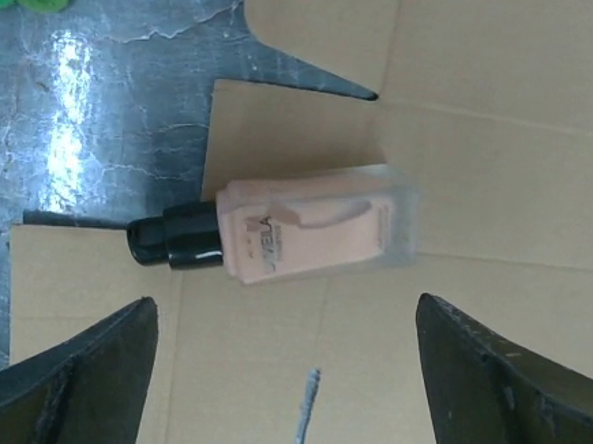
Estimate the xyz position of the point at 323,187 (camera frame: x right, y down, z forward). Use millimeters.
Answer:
(10, -12, 191)

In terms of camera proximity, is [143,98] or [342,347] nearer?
[143,98]

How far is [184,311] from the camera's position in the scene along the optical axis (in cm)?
21.6

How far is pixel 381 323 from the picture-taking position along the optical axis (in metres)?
0.235

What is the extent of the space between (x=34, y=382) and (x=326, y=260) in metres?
0.114

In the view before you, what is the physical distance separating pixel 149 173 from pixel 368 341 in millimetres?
118

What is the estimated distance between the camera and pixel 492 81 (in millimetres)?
213

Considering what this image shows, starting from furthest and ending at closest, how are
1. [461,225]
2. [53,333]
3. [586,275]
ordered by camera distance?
[586,275] → [461,225] → [53,333]

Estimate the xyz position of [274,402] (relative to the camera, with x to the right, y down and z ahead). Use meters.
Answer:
(-0.010, 0.081, 0.236)

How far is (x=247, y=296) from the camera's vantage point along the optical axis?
0.719ft

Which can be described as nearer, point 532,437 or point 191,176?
point 532,437

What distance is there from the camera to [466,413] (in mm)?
107

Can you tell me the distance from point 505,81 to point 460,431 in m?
0.151

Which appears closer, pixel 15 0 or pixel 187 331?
pixel 15 0

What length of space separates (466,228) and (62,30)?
0.567ft

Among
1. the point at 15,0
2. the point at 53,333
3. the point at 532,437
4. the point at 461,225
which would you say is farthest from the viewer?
the point at 461,225

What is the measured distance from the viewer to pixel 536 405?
0.078 meters

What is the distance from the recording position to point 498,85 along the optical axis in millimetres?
214

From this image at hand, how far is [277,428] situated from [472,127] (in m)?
0.156

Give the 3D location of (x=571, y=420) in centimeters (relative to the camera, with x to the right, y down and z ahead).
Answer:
(3.6, 2.6, 6.9)

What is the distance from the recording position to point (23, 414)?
7.7cm

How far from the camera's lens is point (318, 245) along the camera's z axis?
185mm

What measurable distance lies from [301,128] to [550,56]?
104mm
